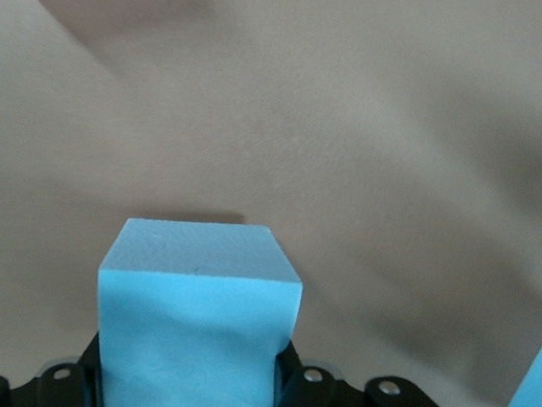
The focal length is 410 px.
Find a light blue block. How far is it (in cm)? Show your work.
Position in the image: (199, 298)
Opposite edges: (100, 332), (291, 332)
Span in the image = 291 - 100 = 191 px
Actual span: about 5.8 cm
Distance from the camera = focal length * actual span / span in the image = 410 * 5.8 / 191 = 12.5 cm
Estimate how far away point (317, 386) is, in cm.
11.0
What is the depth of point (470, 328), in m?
0.217
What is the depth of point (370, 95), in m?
0.188
